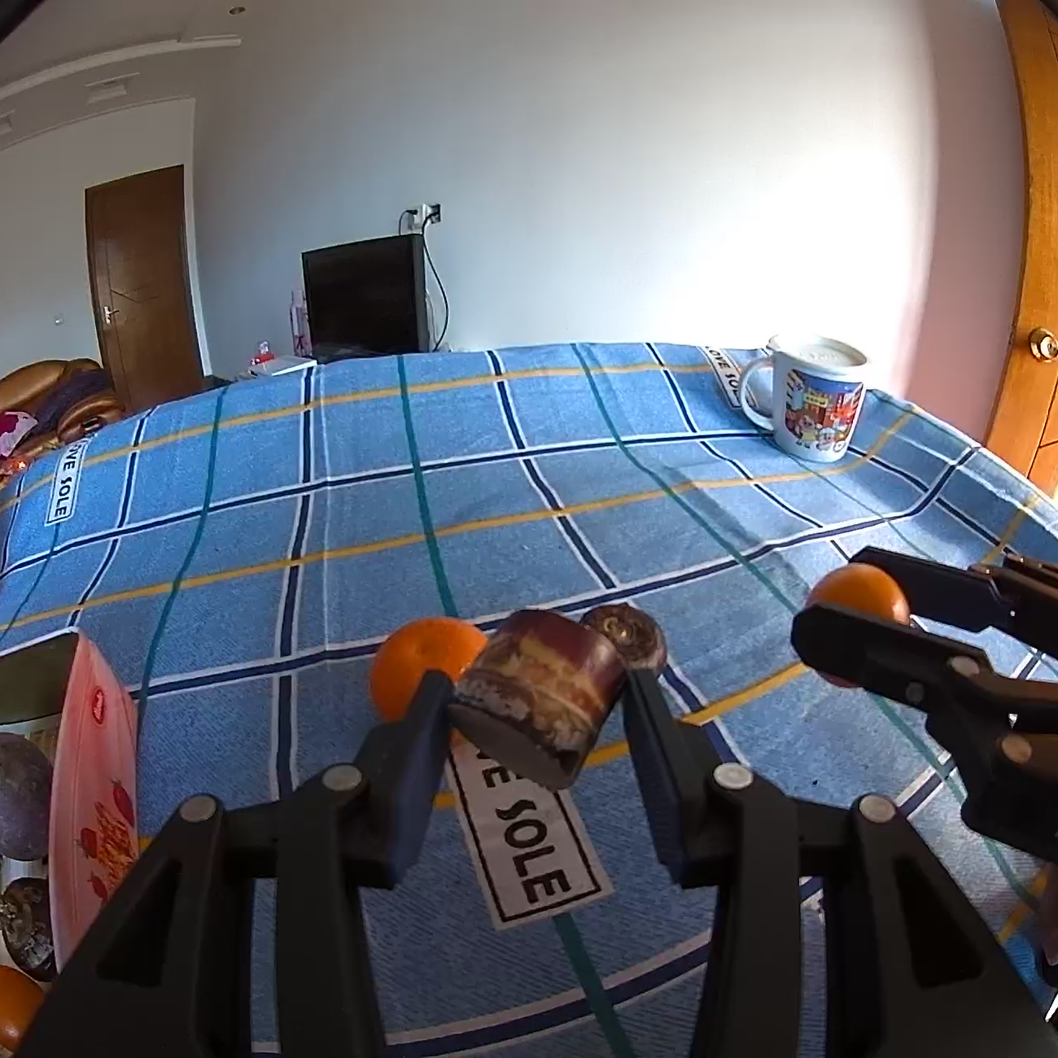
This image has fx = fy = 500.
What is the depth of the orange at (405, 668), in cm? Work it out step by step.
True size ≈ 4.2 cm
Endpoints: (370, 693), (471, 624)
Size in pixels = √((471 - 370)² + (693 - 624)²) = 122 px
Distance = focal length · true size / size in pixels = 500 · 4.2 / 122 = 17.2 cm
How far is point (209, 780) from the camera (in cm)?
14.2
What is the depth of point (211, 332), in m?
3.078
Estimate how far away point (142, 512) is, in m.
0.278
